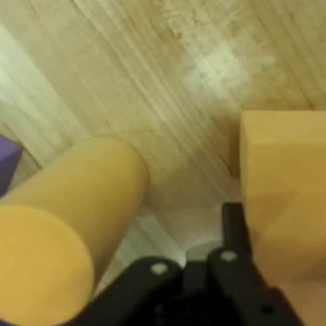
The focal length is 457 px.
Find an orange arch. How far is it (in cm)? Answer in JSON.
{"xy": [305, 165], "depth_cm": 13.8}
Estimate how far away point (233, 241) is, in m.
0.14
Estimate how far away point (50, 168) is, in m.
0.15
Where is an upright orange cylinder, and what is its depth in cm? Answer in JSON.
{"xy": [28, 264], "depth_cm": 12.4}
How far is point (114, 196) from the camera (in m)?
0.15
